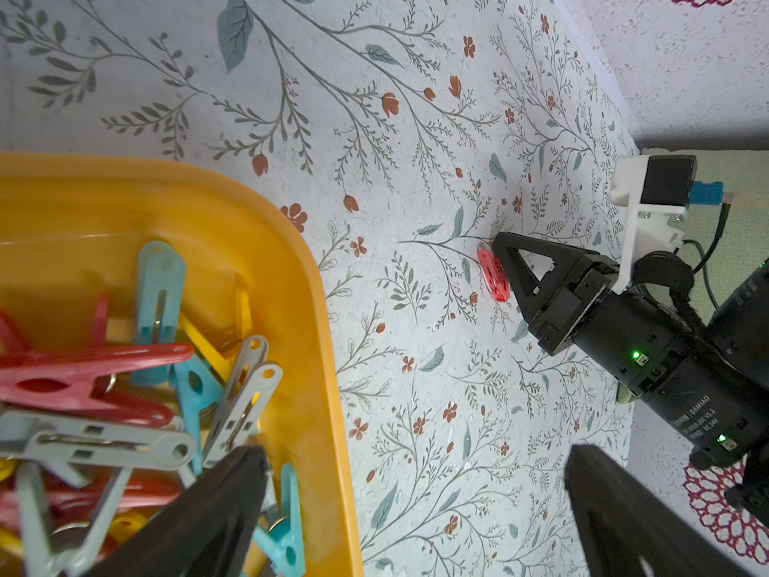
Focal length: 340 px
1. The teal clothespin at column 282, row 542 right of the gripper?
no
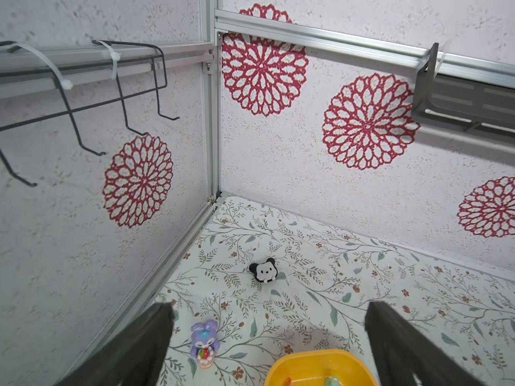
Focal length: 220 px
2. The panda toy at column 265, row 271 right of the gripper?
no
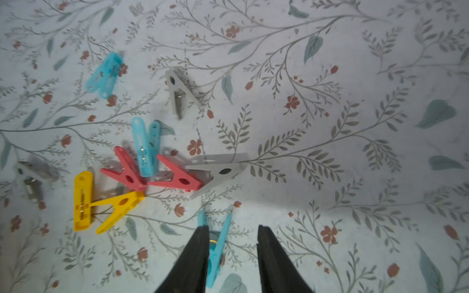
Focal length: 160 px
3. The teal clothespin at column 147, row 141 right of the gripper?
no
